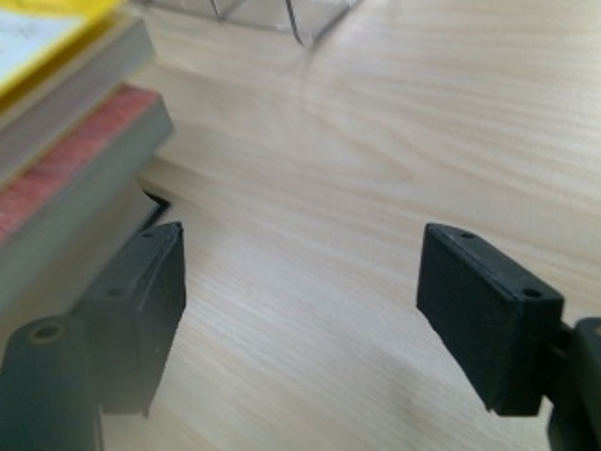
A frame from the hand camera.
**Estimate how far from the lens the point at 479,220 is. (in m)**
0.17 meters.

**Need depth of the point at 0,164 from the camera. (in m)**
0.13 meters.

**How far does the point at 209,352 sit from the point at 62,305, in m?**
0.07 meters.

**Give the depth of the point at 209,352 relative to the camera. (in m)**
0.15 meters.

